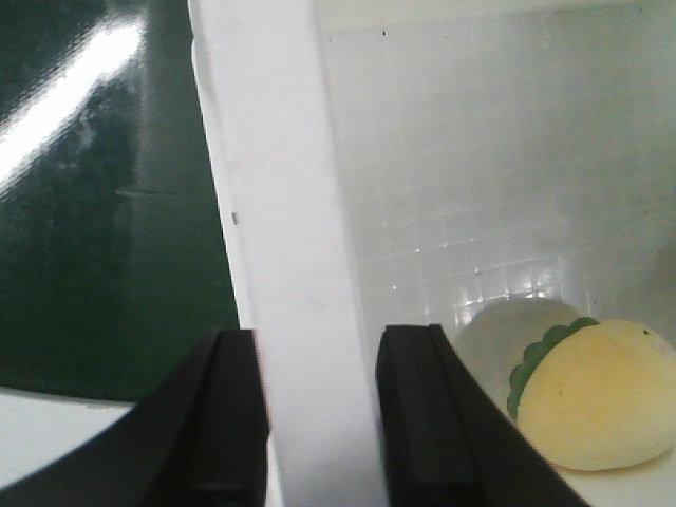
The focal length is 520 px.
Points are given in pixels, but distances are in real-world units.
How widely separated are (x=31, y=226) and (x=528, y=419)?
333 millimetres

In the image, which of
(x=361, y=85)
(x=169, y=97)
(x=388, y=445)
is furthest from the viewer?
(x=169, y=97)

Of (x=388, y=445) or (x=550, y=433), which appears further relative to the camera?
(x=550, y=433)

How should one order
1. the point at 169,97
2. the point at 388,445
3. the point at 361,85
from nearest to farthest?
the point at 388,445, the point at 361,85, the point at 169,97

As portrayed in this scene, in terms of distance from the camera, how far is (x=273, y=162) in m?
0.10

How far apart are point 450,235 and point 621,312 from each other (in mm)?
119

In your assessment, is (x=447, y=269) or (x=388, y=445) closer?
(x=388, y=445)

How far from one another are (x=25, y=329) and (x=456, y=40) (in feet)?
1.08

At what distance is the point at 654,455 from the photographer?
24.3 centimetres

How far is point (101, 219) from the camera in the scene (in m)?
0.36

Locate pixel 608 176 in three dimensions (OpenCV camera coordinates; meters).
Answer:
(0.182, -0.034, 0.335)

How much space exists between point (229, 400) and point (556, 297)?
29.0 centimetres

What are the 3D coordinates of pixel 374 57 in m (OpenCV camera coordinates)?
(0.031, -0.104, 0.314)

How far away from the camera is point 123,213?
366 mm

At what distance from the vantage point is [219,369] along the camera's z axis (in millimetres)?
94

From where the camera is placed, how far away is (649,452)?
0.790 ft

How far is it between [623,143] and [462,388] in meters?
0.31

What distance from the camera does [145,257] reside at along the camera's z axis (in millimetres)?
357

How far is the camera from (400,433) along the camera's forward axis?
0.08 m

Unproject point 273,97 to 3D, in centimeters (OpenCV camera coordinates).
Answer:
(-0.9, -2.5, 9.8)

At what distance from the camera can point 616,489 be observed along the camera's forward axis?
242mm

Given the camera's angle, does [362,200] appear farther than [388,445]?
Yes

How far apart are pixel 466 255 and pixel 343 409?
0.25 meters
